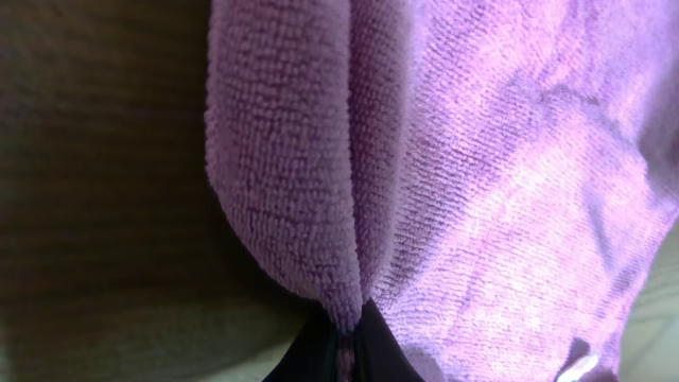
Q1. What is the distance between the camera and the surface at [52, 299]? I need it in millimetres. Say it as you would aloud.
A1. sixty-six millimetres

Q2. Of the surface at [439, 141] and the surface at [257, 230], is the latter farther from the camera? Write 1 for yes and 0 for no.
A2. 0

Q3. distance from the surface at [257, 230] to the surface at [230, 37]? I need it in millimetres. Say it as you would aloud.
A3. forty-two millimetres

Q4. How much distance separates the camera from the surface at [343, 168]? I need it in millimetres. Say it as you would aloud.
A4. eighty-seven millimetres

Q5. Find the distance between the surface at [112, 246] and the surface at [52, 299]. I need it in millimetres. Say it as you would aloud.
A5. fourteen millimetres

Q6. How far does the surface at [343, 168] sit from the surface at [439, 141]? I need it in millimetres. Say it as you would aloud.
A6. thirty-four millimetres

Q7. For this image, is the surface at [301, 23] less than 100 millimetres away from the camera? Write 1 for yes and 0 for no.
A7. 1

